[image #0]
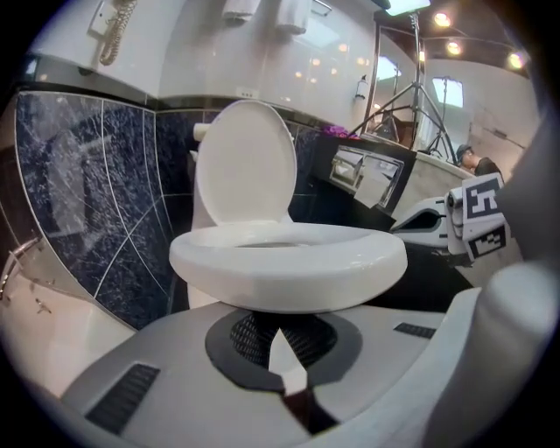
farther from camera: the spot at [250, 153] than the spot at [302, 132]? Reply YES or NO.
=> NO
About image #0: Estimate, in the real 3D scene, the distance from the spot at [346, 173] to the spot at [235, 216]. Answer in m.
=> Approx. 0.49 m
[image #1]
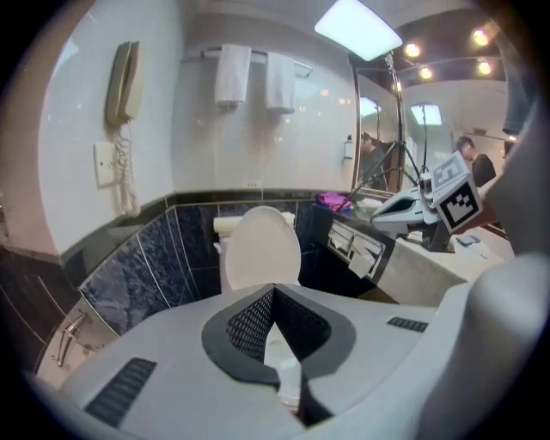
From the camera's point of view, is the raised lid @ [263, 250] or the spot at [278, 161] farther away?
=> The spot at [278, 161]
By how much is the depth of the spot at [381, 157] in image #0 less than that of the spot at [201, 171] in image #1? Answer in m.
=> 0.21 m
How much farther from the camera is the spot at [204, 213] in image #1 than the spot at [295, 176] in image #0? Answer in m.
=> 0.15 m
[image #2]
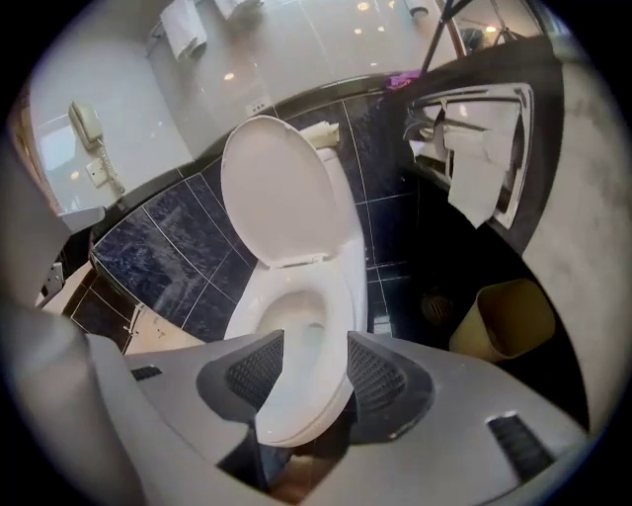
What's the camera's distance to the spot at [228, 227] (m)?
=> Approx. 0.73 m
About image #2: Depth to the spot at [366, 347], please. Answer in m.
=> Approx. 0.08 m
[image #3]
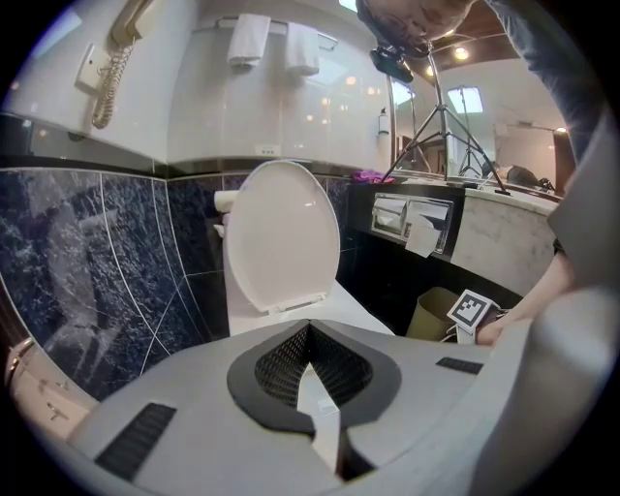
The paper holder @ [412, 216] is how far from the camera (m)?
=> Approx. 0.44 m
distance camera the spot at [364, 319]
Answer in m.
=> Approx. 0.40 m
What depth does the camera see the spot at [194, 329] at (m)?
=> Approx. 0.50 m
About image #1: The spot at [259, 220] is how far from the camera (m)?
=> Approx. 0.55 m
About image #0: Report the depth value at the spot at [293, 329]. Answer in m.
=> Approx. 0.08 m
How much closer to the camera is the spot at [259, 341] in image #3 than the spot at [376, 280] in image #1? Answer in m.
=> 0.37 m
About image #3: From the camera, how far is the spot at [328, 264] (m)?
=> Approx. 0.50 m
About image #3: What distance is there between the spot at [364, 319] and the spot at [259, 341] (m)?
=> Approx. 0.41 m
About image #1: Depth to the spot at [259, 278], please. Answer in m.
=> Approx. 0.57 m
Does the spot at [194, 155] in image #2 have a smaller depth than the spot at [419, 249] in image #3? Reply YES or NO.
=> NO
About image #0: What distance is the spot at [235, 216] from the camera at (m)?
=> Approx. 0.47 m
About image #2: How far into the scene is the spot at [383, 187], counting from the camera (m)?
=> Approx. 0.54 m
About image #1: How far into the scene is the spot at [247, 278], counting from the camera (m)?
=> Approx. 0.55 m
